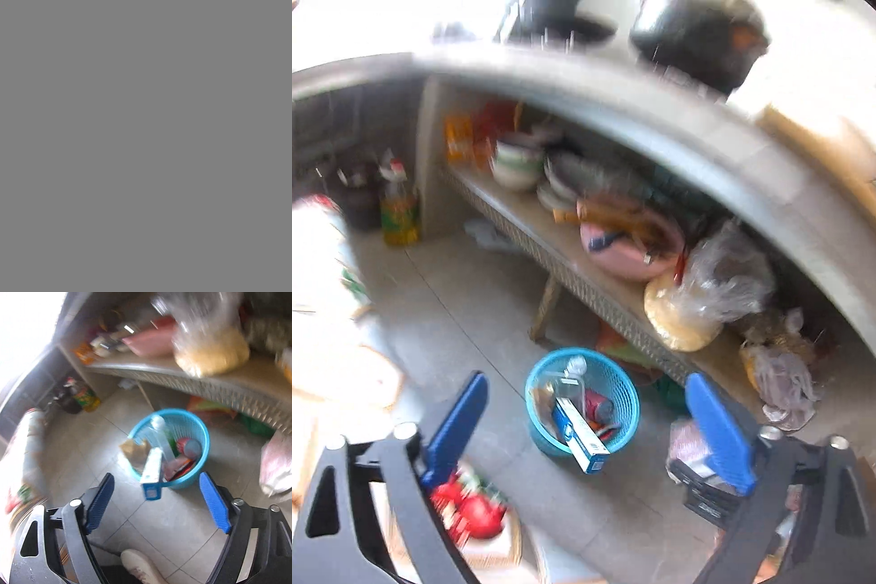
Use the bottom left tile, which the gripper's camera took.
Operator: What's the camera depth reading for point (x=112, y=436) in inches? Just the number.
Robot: 33
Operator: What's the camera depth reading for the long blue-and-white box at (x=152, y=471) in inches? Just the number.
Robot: 13
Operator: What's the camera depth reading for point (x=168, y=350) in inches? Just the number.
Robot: 14
